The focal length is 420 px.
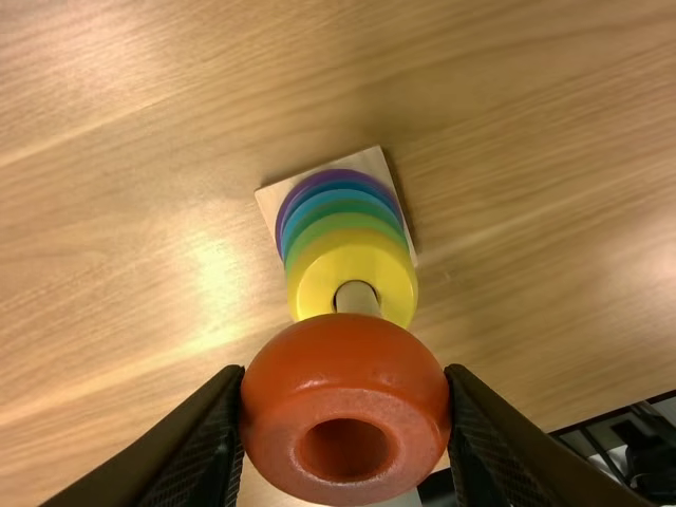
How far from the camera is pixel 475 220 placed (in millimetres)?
289

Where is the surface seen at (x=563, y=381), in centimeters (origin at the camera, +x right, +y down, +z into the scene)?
(17.9, 10.5, 33.0)

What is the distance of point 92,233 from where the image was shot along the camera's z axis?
27.5cm

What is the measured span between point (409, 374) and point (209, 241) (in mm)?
232

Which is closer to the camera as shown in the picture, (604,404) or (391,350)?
(391,350)

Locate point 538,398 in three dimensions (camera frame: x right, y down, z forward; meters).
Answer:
(0.160, 0.120, 0.333)

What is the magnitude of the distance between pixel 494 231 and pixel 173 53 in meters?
0.239

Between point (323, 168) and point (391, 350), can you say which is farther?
point (323, 168)

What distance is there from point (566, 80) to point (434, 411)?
0.888 ft

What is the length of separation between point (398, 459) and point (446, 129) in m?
0.233

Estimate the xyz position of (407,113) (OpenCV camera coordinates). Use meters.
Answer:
(0.042, -0.089, 0.266)

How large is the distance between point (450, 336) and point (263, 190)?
0.175 m

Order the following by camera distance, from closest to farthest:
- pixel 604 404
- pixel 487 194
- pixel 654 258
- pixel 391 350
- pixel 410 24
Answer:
pixel 391 350
pixel 410 24
pixel 487 194
pixel 654 258
pixel 604 404

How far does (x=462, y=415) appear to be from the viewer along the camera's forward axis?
0.082m

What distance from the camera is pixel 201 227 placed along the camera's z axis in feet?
0.913

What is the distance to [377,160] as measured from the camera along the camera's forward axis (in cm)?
25.4

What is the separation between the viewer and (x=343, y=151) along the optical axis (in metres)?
0.270

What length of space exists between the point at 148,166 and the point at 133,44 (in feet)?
0.236

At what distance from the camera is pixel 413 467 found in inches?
3.18

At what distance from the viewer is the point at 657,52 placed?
0.872 feet

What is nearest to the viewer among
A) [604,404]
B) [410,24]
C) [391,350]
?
[391,350]

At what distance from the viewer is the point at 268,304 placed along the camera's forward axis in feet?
0.973
